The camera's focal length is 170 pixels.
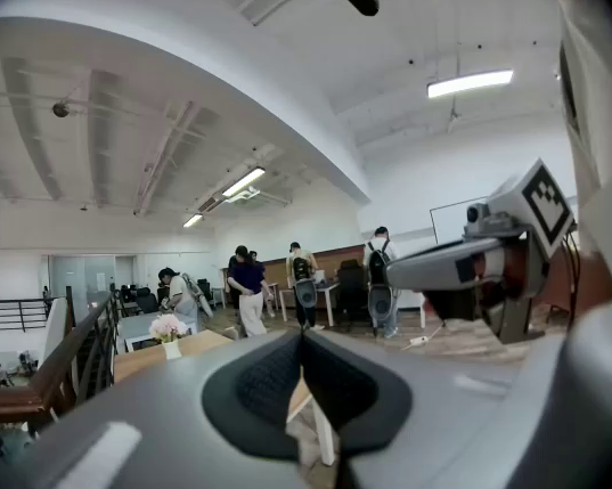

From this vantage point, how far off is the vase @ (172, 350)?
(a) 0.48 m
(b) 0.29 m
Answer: (a)
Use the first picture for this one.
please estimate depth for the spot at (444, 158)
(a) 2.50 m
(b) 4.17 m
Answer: (a)
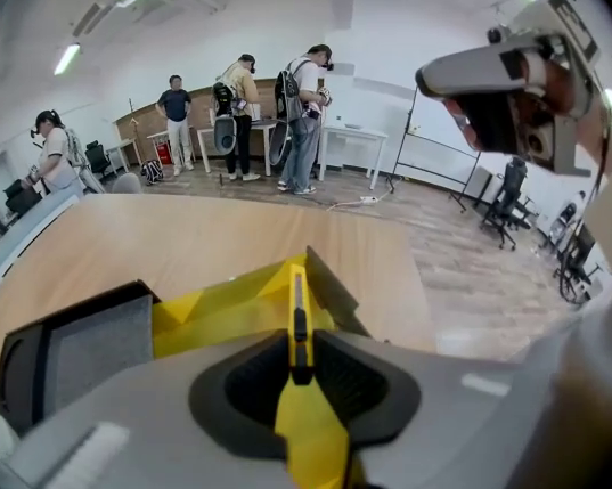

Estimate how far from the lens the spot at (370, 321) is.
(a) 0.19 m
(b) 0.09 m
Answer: (a)
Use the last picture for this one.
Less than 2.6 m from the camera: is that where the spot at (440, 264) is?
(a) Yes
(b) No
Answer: (a)
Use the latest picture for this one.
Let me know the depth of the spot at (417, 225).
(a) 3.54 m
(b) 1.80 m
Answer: (b)
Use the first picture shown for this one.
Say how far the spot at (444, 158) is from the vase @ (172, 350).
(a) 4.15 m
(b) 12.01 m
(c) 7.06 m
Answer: (a)
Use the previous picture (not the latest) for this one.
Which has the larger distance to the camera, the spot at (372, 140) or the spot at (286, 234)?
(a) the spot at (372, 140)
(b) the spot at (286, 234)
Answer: (b)
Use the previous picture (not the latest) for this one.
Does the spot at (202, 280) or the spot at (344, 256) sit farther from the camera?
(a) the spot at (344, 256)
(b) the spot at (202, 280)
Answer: (b)
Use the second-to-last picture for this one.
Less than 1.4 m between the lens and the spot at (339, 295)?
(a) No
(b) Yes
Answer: (a)
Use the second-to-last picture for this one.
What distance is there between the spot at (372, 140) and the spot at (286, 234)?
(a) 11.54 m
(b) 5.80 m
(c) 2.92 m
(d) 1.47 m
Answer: (c)
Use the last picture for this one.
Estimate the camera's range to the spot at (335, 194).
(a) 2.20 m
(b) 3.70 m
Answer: (a)
